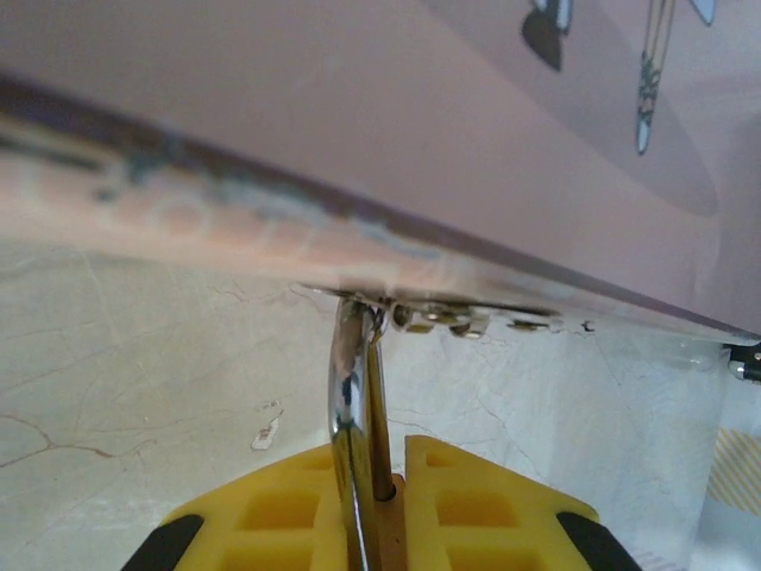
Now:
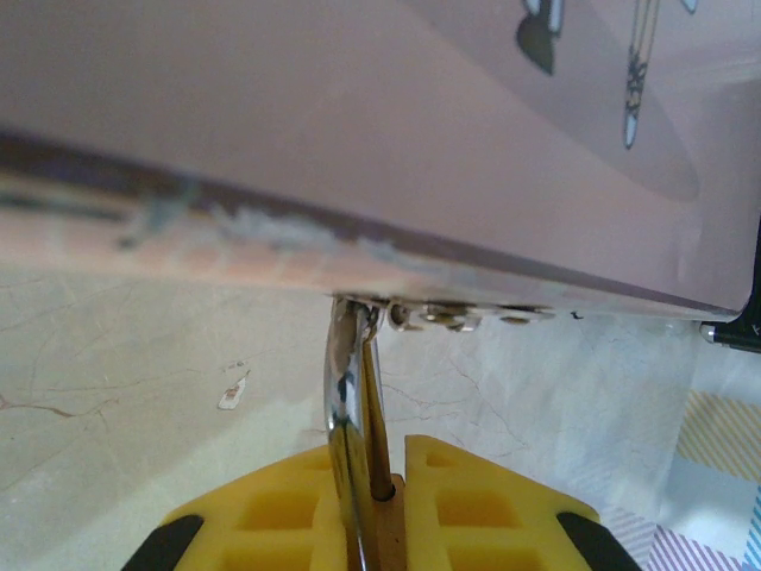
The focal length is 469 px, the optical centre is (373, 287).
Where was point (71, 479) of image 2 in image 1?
[109, 521]
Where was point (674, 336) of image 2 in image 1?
[701, 371]
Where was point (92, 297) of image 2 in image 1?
[136, 339]
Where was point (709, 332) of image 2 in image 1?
[738, 368]
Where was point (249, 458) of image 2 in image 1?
hidden
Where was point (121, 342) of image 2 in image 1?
[162, 382]
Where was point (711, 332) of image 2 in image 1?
[741, 368]
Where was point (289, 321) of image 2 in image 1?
[322, 361]
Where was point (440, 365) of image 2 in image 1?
[468, 404]
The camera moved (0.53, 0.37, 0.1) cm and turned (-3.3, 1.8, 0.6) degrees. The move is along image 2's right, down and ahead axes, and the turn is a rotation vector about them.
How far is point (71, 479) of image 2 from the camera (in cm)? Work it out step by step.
In image 1: (109, 521)
Lens distortion: small
Without the rotation = (109, 521) rotated by (3.3, -1.8, -0.6) degrees = (99, 495)
Parallax in x = 99 - 71 = 28 px
Pixels from centre = 99 - 373 = -274 px
Depth = (focal length * move right - pixels from centre * move ahead) / parallax = (469 * 0.53 - (-274) * 0.1) / 28 = (248.57 - (-27.4)) / 28 = 275.97 / 28 = 9.9 cm
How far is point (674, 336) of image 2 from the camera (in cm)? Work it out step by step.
In image 1: (701, 371)
Lens distortion: small
Without the rotation = (701, 371) rotated by (3.3, -1.8, -0.6) degrees = (678, 339)
Parallax in x = 678 - 674 = 4 px, too small to triangulate
Depth: about 45.6 cm
